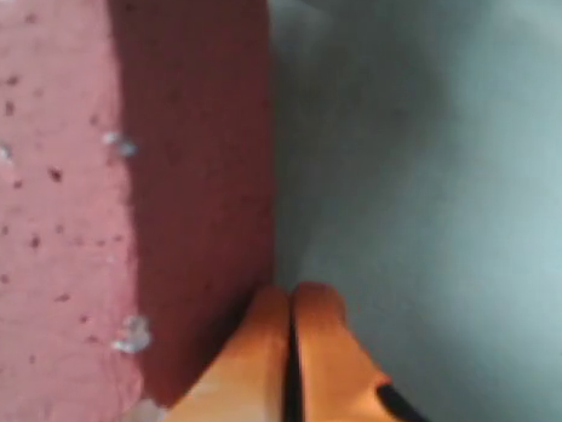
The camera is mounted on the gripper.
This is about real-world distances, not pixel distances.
est. distance the spot at (x=47, y=49) to the spot at (x=66, y=172) ... 17 mm
the spot at (x=176, y=182) distance from viewpoint ... 88 mm
the spot at (x=135, y=33) ↔ the spot at (x=511, y=240) distance ... 107 mm
distant one of the spot at (x=511, y=240), the spot at (x=135, y=33) ... the spot at (x=511, y=240)
distance from the spot at (x=176, y=182) to the spot at (x=90, y=96) ... 18 mm
the spot at (x=66, y=172) z distance from camera ... 82 mm
